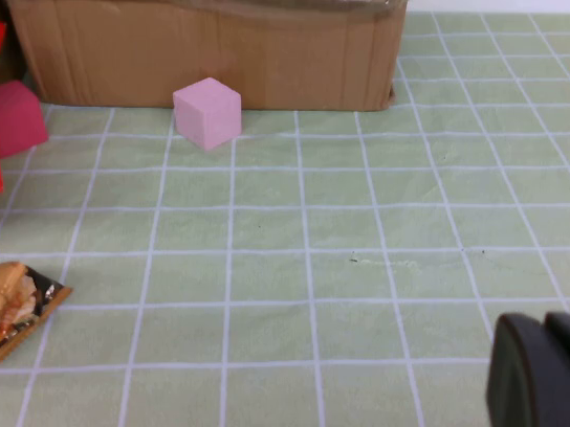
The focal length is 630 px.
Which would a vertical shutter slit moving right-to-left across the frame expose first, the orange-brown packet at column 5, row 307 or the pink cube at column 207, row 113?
the pink cube
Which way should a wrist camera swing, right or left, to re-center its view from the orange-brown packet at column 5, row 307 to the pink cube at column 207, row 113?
right
